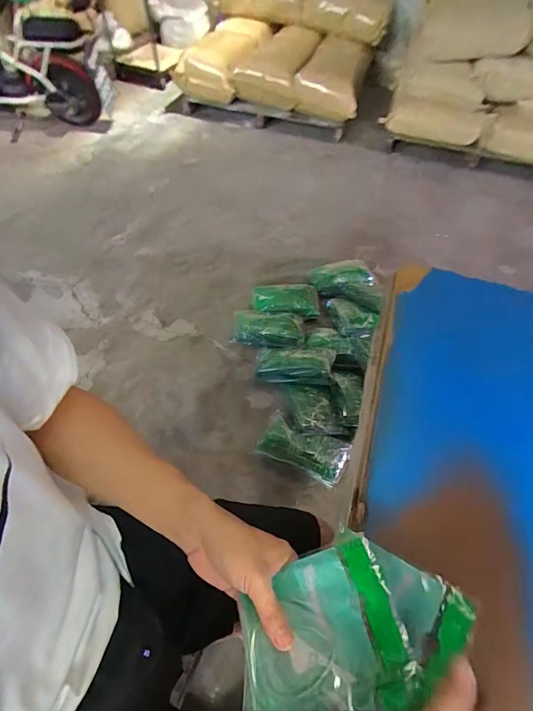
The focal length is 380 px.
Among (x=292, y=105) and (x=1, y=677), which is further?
(x=292, y=105)

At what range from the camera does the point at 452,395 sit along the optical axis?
20.92 inches

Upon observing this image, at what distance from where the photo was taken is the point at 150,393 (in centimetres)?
133.7

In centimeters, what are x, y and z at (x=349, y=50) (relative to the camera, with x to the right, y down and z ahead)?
(40.5, -149.7, 196.1)

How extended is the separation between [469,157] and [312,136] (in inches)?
32.07

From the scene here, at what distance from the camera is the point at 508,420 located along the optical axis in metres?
0.508

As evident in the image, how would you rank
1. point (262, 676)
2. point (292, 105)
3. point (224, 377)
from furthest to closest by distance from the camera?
point (292, 105) > point (224, 377) > point (262, 676)

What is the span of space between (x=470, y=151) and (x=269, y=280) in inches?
47.53

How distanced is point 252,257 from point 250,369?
609mm

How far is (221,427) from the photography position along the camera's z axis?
4.068ft

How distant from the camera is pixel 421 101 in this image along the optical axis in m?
1.930

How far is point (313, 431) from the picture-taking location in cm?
118.4

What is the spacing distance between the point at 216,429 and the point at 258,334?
38.8 centimetres

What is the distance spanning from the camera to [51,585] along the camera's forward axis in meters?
0.335

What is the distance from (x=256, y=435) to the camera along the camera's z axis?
1.194 meters

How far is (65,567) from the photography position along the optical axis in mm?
354

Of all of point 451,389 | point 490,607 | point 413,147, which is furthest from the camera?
point 413,147

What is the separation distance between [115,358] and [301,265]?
2.851ft

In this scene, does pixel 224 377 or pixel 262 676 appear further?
pixel 224 377

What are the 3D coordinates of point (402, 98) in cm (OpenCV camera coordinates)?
(67.8, -128.1, 198.3)

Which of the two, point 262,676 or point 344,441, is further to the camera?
point 344,441

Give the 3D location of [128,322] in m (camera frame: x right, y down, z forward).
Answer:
(-0.534, -0.127, 1.494)

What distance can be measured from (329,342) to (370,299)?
0.242 meters
